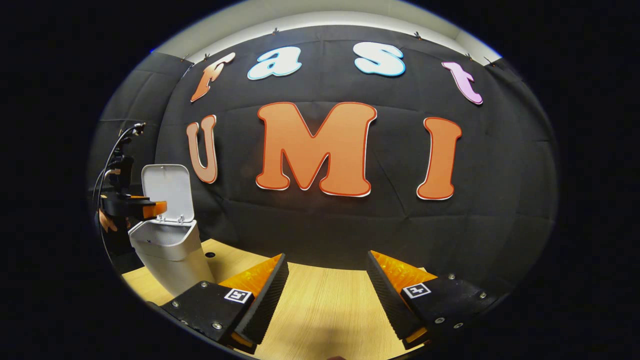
Question: Check: pixel (257, 85) nearer than 10 inches to camera?
Answer: no

Question: Point to the wooden table, then give the depth in inches.
Answer: (324, 300), 15.1 inches

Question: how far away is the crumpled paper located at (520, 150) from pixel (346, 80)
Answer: The camera can't see the crumpled paper from here.

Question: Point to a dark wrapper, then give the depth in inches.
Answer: I can't answer that: there isn't a dark wrapper in the photo.

